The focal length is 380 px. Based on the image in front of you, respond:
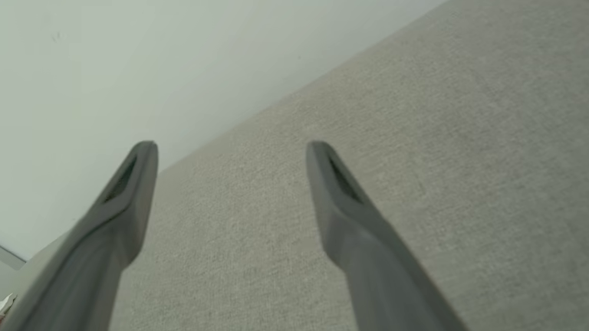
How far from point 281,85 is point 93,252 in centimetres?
60.3

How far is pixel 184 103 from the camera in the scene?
0.665 meters

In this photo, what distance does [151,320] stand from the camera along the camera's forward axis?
31.0cm

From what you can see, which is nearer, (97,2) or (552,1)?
(552,1)

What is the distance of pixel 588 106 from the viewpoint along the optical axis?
23.3 cm

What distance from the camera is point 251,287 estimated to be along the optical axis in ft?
0.903

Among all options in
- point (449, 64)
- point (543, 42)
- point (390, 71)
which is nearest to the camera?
point (543, 42)

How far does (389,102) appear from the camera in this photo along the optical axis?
330 millimetres

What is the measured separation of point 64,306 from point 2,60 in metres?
0.760

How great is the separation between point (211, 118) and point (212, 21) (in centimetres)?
18.7

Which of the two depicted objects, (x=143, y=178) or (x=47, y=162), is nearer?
(x=143, y=178)

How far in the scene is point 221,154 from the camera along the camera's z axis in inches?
17.73

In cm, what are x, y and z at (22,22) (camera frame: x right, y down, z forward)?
(-46.4, -24.5, 55.2)

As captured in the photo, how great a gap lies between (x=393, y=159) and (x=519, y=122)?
3.05 inches

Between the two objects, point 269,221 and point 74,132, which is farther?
point 74,132

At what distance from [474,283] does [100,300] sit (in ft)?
0.608

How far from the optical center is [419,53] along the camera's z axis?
0.359m

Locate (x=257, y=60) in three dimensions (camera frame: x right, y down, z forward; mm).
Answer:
(-62, -178, 619)

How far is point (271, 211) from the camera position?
0.317m

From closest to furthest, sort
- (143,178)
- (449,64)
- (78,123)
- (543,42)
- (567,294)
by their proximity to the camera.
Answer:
1. (143,178)
2. (567,294)
3. (543,42)
4. (449,64)
5. (78,123)

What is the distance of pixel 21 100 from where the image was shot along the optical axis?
0.646 m

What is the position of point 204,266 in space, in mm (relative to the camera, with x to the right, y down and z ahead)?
(-77, 86, 318)

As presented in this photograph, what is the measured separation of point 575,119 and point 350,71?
222 millimetres
